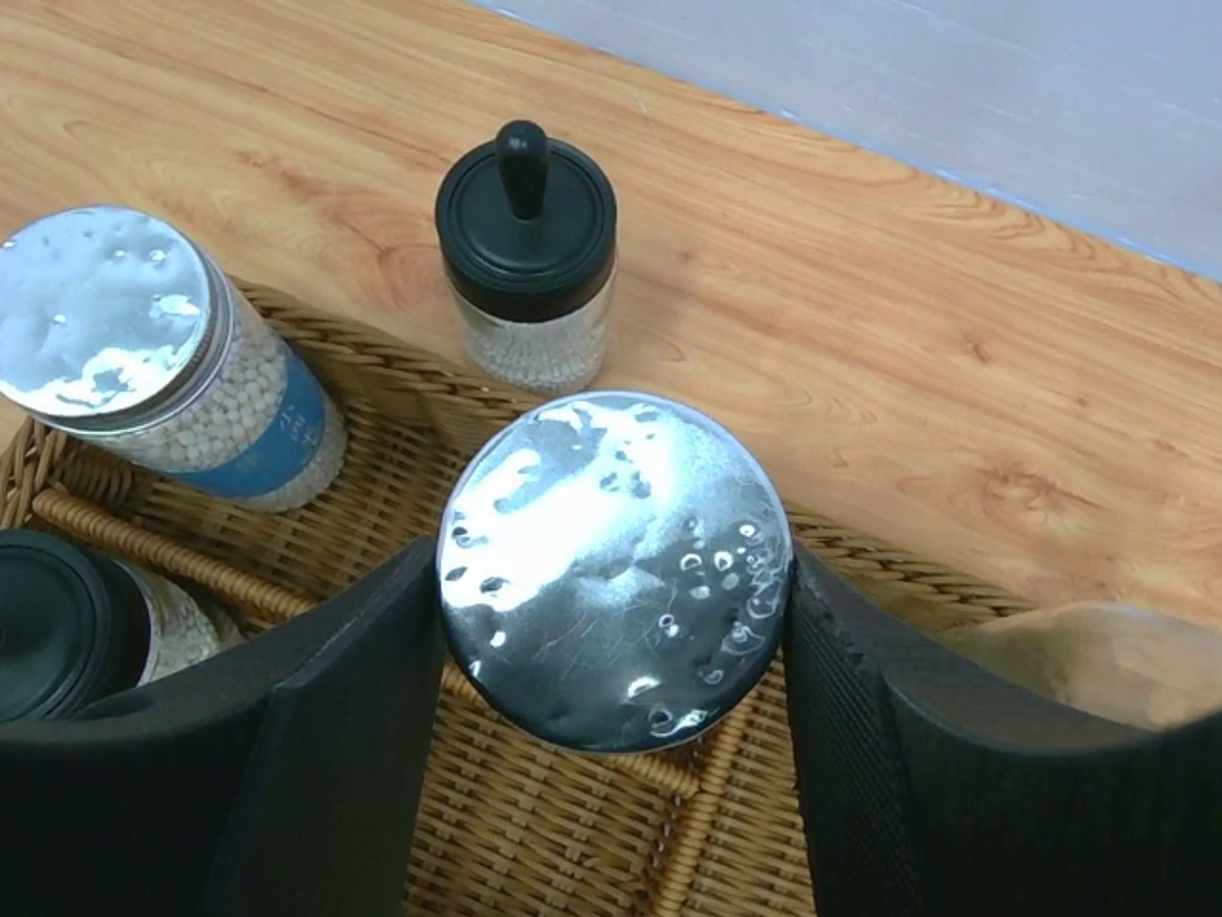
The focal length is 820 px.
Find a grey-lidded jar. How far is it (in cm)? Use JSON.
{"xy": [613, 543], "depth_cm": 12.5}
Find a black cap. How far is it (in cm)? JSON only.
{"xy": [524, 195], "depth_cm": 26.1}
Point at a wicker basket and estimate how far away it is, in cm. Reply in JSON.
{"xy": [558, 831], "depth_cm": 31.7}
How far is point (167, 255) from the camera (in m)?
0.206
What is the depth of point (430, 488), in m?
0.352
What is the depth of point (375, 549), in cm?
34.1
